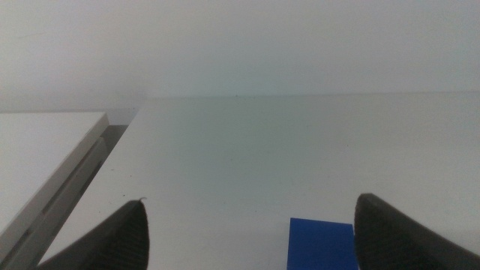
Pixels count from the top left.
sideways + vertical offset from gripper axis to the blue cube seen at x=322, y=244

right: 0.060 m, down: 0.103 m

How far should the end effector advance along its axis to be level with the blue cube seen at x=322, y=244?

approx. 0.118 m

